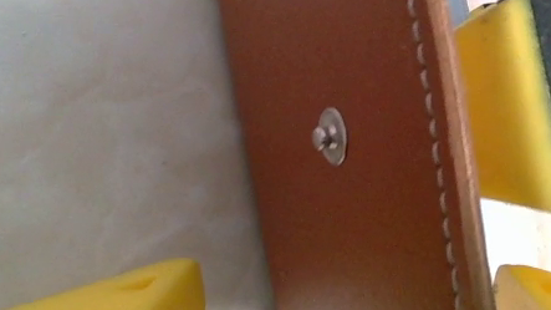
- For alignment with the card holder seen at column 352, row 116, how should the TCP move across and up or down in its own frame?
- 0.1 cm to the right, then 3.5 cm up
